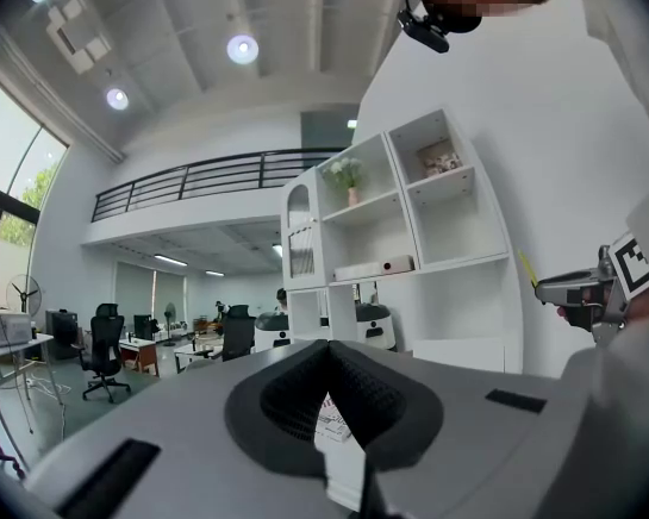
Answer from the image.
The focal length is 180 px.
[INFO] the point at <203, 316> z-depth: 538 centimeters
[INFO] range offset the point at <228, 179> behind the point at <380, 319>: 116 centimeters
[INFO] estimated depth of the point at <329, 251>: 87 centimeters
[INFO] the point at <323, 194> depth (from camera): 92 centimeters
